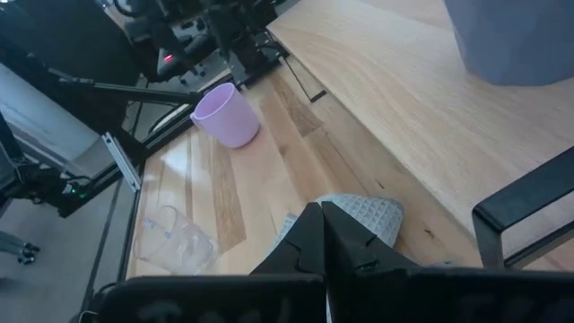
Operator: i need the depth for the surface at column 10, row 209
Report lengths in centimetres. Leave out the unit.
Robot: 316.5
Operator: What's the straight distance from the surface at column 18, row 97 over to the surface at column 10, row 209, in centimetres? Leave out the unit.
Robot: 126.9
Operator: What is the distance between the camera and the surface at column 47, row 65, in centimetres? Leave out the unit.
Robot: 56.7
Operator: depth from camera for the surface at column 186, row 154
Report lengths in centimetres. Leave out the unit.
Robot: 63.4
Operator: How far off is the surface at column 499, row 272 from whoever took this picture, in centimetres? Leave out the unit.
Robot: 3.5
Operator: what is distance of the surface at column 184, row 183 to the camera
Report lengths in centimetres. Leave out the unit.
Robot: 56.2
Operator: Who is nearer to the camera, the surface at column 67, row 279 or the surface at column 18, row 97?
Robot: surface at column 67, row 279
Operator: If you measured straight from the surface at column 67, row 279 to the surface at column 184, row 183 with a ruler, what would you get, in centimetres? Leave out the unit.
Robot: 237.5
